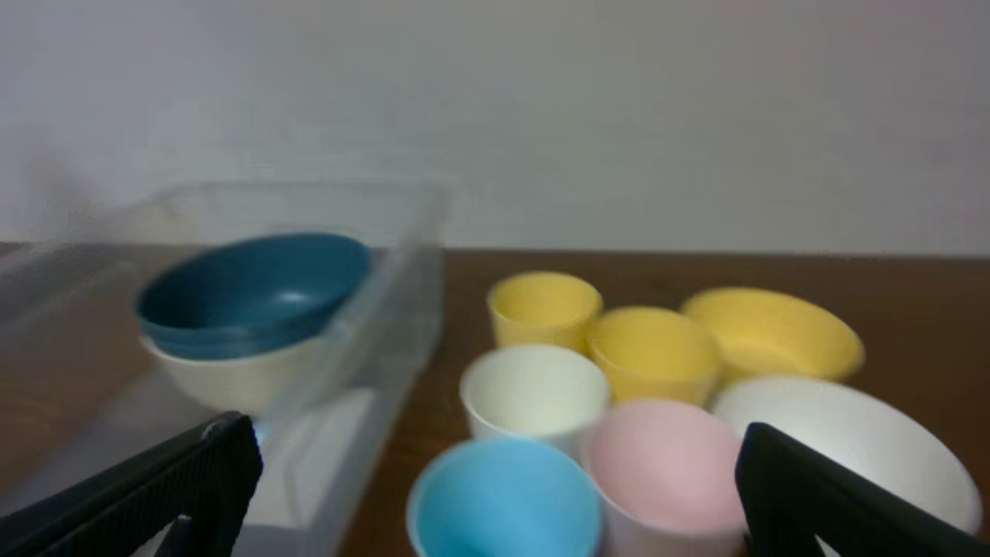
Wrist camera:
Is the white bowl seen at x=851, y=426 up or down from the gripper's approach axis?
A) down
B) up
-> A
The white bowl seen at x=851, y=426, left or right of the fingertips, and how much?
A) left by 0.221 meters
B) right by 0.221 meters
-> B
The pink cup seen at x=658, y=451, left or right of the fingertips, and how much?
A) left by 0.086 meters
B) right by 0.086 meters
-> B
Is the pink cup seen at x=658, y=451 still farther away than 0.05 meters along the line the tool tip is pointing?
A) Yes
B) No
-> A
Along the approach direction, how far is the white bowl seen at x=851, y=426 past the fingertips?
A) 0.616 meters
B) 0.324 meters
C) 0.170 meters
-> C
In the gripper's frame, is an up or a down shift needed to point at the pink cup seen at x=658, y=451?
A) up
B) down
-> B
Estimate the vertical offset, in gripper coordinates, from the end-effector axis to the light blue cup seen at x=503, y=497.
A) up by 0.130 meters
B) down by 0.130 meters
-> B
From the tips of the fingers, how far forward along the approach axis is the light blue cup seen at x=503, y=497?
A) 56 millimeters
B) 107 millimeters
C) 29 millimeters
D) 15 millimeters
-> B
